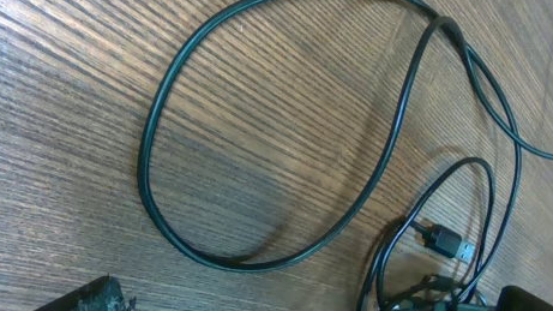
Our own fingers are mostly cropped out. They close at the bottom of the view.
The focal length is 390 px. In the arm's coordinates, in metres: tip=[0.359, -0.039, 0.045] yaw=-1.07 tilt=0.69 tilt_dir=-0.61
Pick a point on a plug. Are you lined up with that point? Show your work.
Plug: at (443, 240)
Spot straight below the gripper: (212, 231)
Error right in the image ≈ 0.137 m
Error up in the image ≈ -0.031 m
Image right, in the arm's axes = (cos(yaw), sin(yaw)) = (cos(-1.07), sin(-1.07)) = (0.480, -0.877)
Image up, in the arm's axes = (-sin(yaw), cos(yaw)) = (0.877, 0.480)
Move = error right * image right + error up * image up = 0.137 * (0.480, -0.877) + (-0.031) * (0.877, 0.480) = (0.039, -0.135) m
Goal = tip + move = (0.359, -0.039) + (0.039, -0.135) = (0.398, -0.174) m
Length of the move = sqrt(0.039^2 + (-0.135)^2) = 0.141 m
Lined up (within 0.02 m)? 0.141 >= 0.02, so no
